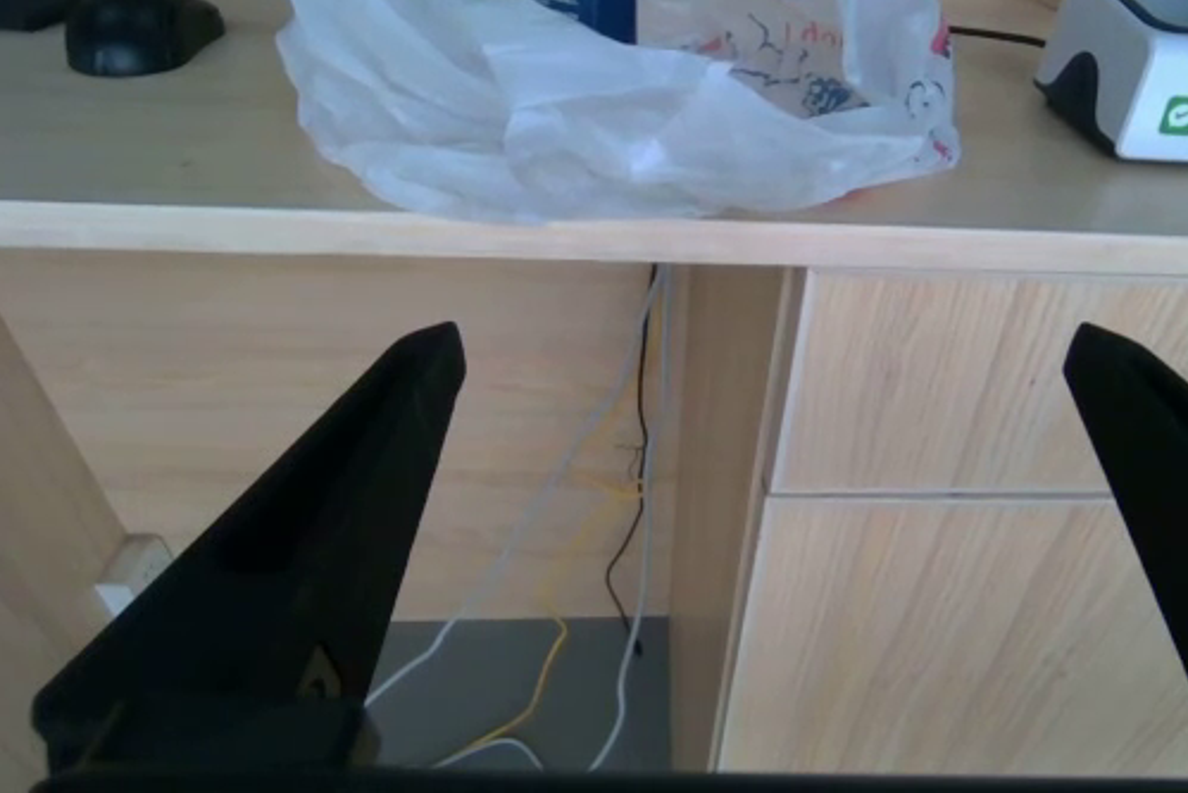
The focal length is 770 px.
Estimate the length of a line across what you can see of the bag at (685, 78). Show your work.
Real size ≈ 28.9 cm
Edge pixels: (291, 78), (951, 78)
Apparent size = 951 - 291 = 660 px
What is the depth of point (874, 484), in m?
0.375
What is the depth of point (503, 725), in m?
1.054
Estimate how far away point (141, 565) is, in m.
1.012
